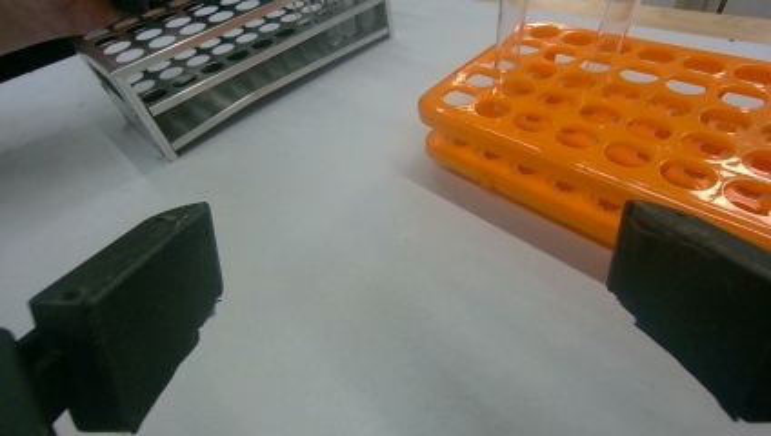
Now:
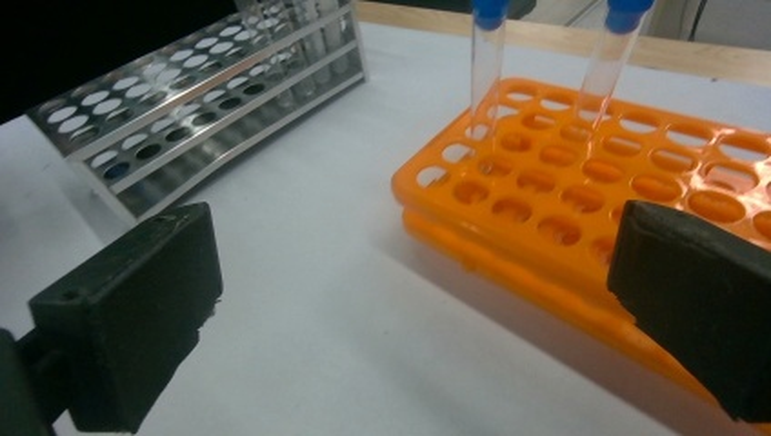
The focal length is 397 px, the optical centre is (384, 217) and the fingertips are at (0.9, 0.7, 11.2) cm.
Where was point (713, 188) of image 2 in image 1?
[727, 105]
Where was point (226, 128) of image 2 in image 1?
[260, 63]
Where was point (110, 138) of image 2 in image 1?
[152, 60]
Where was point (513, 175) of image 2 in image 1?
[534, 95]
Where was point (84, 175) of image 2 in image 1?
[126, 95]
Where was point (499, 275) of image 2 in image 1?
[517, 188]
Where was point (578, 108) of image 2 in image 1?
[597, 45]
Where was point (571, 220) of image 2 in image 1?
[589, 129]
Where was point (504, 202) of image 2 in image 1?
[526, 116]
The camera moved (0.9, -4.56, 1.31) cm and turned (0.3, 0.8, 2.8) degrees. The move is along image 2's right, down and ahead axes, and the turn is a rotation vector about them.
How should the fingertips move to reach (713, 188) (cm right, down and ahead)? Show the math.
Match in image 1: (727, 105)
Lens distortion: small
Corrected for the turn = (727, 105) rotated by (-0.3, -0.8, -2.8) degrees = (711, 92)
Disparity in y = 92 - 188 = -96 px
Pixels from centre = 92 - 217 = -125 px
Depth = (focal length * move down - pixels from centre * move ahead) / disparity = (397 * (-4.56) - (-125) * 1.31) / (-96) = (-1810.32 - (-163.75)) / (-96) = -1646.57 / (-96) = 17.2 cm
Right of the camera ≈ 14.4 cm
Down from the camera ≈ -1.3 cm
Offset = (right, down, depth) - fingertips = (14.4, -1.3, 17.2) - (0.9, 0.7, 11.2) = (13.5, -2.0, 6.0) cm
If I closed now, would that point be between the fingertips? no
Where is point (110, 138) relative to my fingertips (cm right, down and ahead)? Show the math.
Match in image 1: (152, 60)
Lens distortion: small
Corrected for the turn = (152, 60) rotated by (-0.3, -0.8, -2.8) degrees = (138, 73)
Disparity in y = 73 - 138 = -65 px
Pixels from centre = 73 - 217 = -144 px
Depth = (focal length * move down - pixels from centre * move ahead) / disparity = (397 * (-4.56) - (-144) * 1.31) / (-65) = (-1810.32 - (-188.64)) / (-65) = -1621.68 / (-65) = 24.9 cm
Right of the camera ≈ -17.4 cm
Down from the camera ≈ -5.0 cm
Offset = (right, down, depth) - fingertips = (-17.4, -5.0, 24.9) - (0.9, 0.7, 11.2) = (-18.3, -5.7, 13.7) cm
If I closed now, would that point be between the fingertips? no
